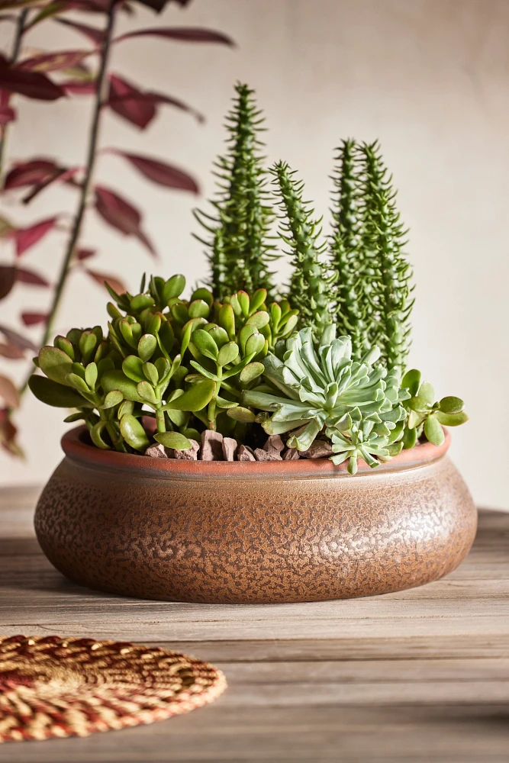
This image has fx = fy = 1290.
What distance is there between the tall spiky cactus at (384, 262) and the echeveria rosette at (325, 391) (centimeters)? 13.0
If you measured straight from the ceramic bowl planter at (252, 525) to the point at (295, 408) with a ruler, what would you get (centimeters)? 8.2
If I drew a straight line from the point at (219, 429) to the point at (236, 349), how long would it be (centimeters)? 7.6
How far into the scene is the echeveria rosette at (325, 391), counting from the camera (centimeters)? 85.0
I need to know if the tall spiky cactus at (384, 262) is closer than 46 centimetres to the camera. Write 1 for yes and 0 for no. 0
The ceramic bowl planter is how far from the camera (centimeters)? 83.8
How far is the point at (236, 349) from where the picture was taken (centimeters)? 85.2
